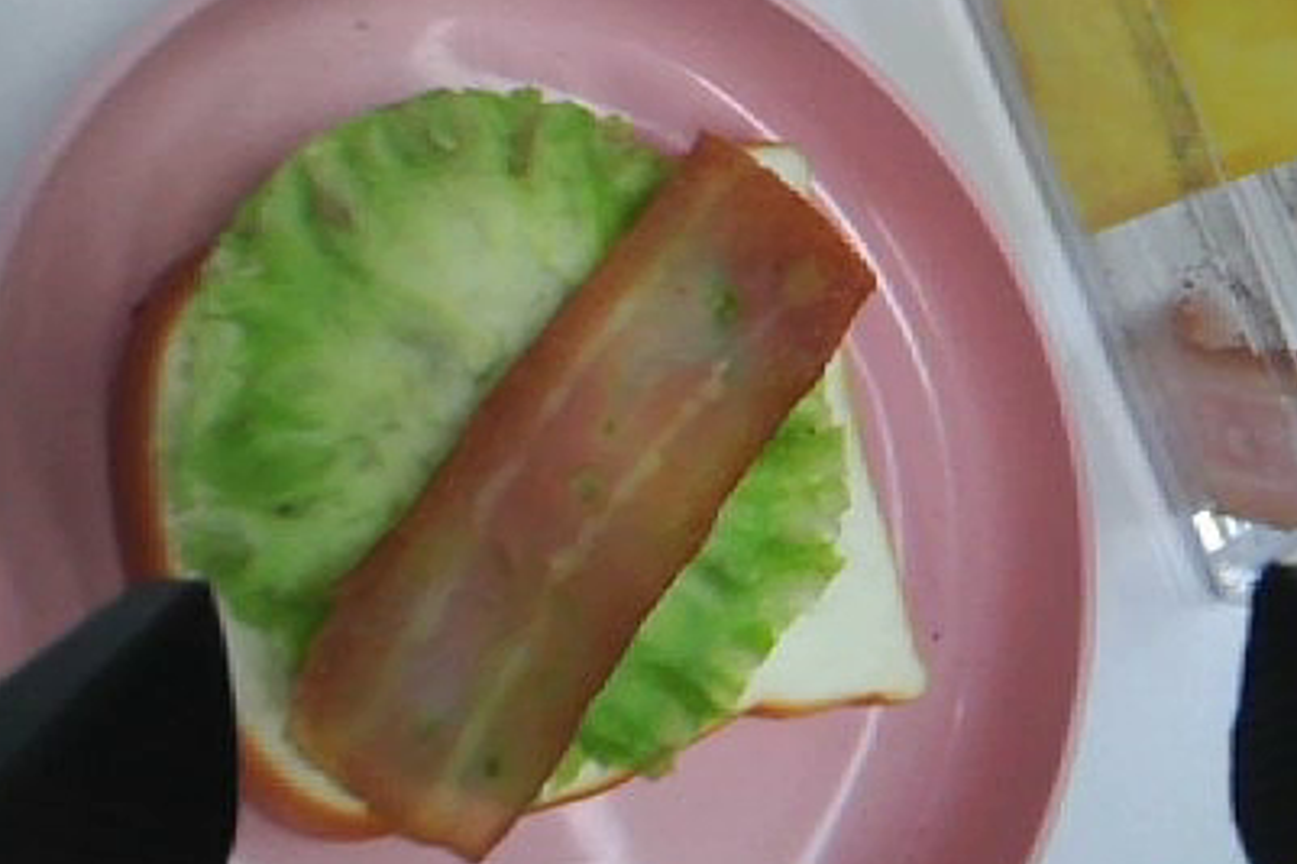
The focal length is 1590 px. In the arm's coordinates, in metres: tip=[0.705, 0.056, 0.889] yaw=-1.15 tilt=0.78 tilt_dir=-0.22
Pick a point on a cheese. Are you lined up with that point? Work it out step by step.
Cheese: at (1266, 30)
Where the gripper would land if lowered vertically: (195, 662)
Offset right in the picture: about 0.184 m
Offset up in the picture: about 0.125 m
Picture right, in the arm's axes = (cos(yaw), sin(yaw)) = (cos(-1.15), sin(-1.15)) = (0.408, -0.913)
Picture up, in the arm's axes = (-sin(yaw), cos(yaw)) = (0.913, 0.408)
Move = offset right * picture right + offset up * picture up = 0.184 * (0.408, -0.913) + 0.125 * (0.913, 0.408) = (0.189, -0.117) m
Target = tip + move = (0.705, 0.056) + (0.189, -0.117) = (0.894, -0.061) m
Distance to move = sqrt(0.189^2 + (-0.117)^2) = 0.222 m
Lined up (within 0.02 m)? 0.222 >= 0.02, so no
